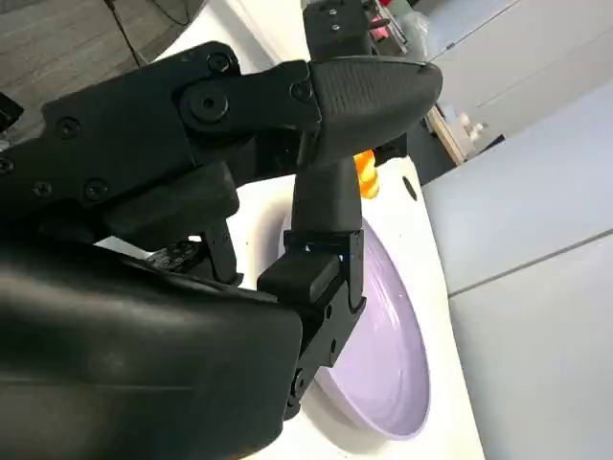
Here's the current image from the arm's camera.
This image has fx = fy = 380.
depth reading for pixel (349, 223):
12 cm
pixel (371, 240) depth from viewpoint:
43 cm
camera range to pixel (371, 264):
43 cm
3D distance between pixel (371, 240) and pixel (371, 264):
3 cm
